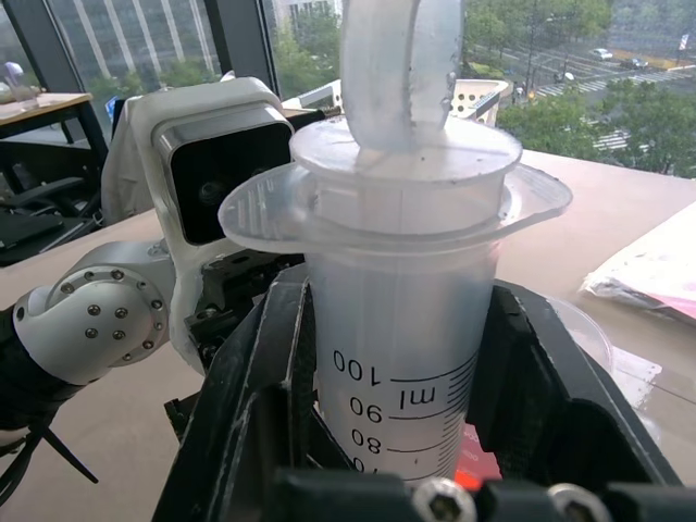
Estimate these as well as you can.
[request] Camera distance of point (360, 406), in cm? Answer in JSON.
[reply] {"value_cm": 8.3}
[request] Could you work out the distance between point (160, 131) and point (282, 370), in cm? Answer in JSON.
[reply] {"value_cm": 10.2}
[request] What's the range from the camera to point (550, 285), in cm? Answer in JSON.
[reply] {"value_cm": 39.5}
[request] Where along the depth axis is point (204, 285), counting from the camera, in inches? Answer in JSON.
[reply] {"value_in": 6.1}
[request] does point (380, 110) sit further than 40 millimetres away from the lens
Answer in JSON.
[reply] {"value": true}
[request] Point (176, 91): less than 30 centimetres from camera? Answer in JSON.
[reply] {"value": true}
